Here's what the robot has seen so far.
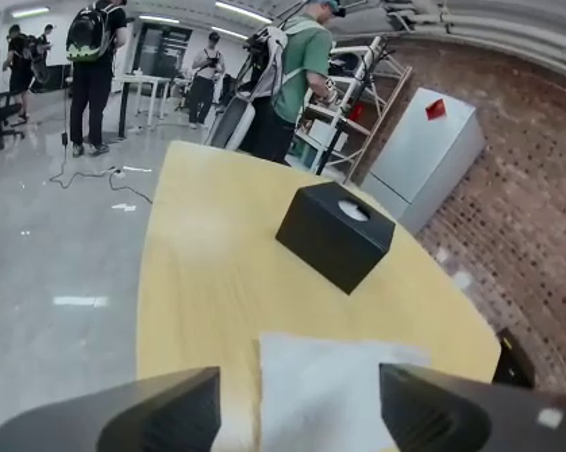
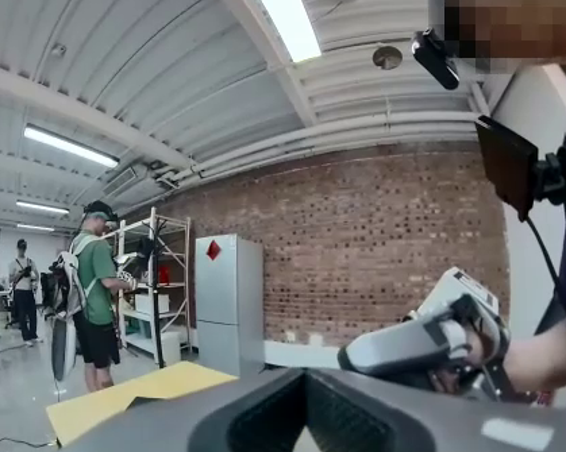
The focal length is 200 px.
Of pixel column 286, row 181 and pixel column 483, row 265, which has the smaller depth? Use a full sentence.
Between pixel column 483, row 265 and pixel column 286, row 181, the nearer to the camera turns out to be pixel column 483, row 265.
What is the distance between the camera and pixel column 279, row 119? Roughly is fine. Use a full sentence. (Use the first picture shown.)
Seen from the camera, pixel column 279, row 119 lies at a depth of 120 centimetres.
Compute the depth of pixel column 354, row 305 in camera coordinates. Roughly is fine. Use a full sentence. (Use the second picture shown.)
From the look of it, pixel column 354, row 305 is 182 centimetres from the camera.
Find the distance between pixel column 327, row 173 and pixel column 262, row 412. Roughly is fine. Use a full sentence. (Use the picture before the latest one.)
Pixel column 327, row 173 and pixel column 262, row 412 are 248 centimetres apart.
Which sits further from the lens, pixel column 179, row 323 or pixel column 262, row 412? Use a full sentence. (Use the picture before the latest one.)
Of pixel column 262, row 412 and pixel column 179, row 323, the camera is farther from pixel column 179, row 323.
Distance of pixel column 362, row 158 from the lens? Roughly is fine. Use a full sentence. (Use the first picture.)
Along the camera's viewing axis, pixel column 362, row 158 is 257 centimetres out.
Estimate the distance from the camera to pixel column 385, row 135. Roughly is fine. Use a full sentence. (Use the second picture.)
Relative to the camera, pixel column 385, row 135 sits at a depth of 188 centimetres.
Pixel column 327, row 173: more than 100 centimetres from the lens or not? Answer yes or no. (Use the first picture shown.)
Yes.
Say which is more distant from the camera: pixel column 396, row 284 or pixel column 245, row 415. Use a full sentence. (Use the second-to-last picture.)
Seen from the camera, of pixel column 396, row 284 and pixel column 245, row 415 the further one is pixel column 396, row 284.
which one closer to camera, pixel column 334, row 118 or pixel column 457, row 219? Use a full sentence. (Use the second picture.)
Out of pixel column 334, row 118 and pixel column 457, row 219, closest to the camera is pixel column 457, row 219.
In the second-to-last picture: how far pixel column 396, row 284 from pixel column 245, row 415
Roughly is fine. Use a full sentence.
Pixel column 245, row 415 lies at a distance from pixel column 396, row 284 of about 28 centimetres.
